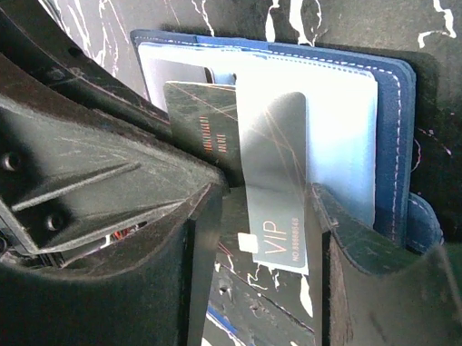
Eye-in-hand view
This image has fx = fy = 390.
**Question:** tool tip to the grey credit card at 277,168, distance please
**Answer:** 11 mm.

